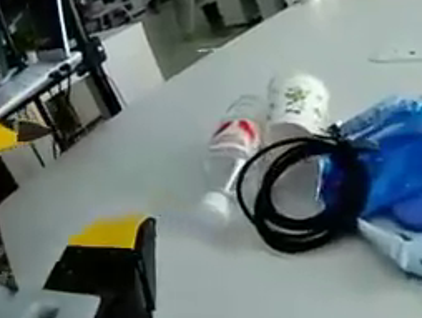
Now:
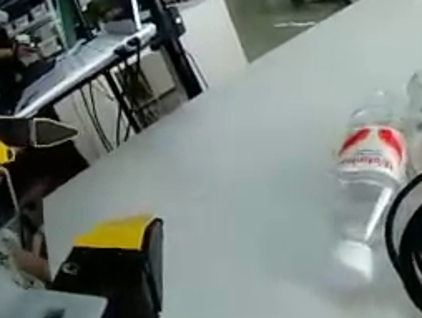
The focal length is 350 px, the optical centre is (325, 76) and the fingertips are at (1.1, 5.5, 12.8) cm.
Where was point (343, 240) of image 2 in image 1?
[207, 192]
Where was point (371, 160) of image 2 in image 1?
[229, 140]
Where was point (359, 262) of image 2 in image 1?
[219, 205]
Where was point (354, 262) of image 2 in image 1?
[215, 205]
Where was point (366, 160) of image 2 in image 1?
[225, 141]
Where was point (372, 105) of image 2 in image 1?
[239, 105]
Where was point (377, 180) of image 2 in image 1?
[232, 153]
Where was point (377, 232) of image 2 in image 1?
[232, 188]
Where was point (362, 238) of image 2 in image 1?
[223, 192]
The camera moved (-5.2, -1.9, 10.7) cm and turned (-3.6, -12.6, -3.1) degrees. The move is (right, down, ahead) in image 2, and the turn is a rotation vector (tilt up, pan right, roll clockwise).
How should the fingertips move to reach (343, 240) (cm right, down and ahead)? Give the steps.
Match in image 1: (207, 192)
Lens distortion: significant, but it mostly cancels in the depth
Without the rotation = (207, 192) rotated by (3.6, 12.6, 3.1) degrees = (284, 159)
Disparity in y = 159 - 240 = -81 px
Pixels from centre = 159 - 76 = 83 px
Depth = (focal length · move down - pixels from centre · move ahead) / disparity = (350 · (-1.9) - 83 · 10.7) / (-81) = (-665 - 888.1) / (-81) = -1553.1 / (-81) = 19.2 cm
Right of the camera ≈ 1.0 cm
Down from the camera ≈ 9.8 cm
Offset = (right, down, depth) - fingertips = (1.0, 9.8, 19.2) - (1.1, 5.5, 12.8) = (-0.1, 4.3, 6.4) cm
Is that point where the fingertips would close? no
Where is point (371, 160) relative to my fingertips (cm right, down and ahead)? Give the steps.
Match in image 1: (229, 140)
Lens distortion: too large to triangulate
Depth ≈ 23.2 cm
Right of the camera = (x - centre x) · depth / focal length = (371 - 325) · 23.2 / 350 = 3.0 cm
Down from the camera = (y - centre y) · depth / focal length = (160 - 76) · 23.2 / 350 = 5.6 cm
Offset = (right, down, depth) - fingertips = (3.0, 5.6, 23.2) - (1.1, 5.5, 12.8) = (1.9, 0.1, 10.4) cm
Is that point where the fingertips would close? no
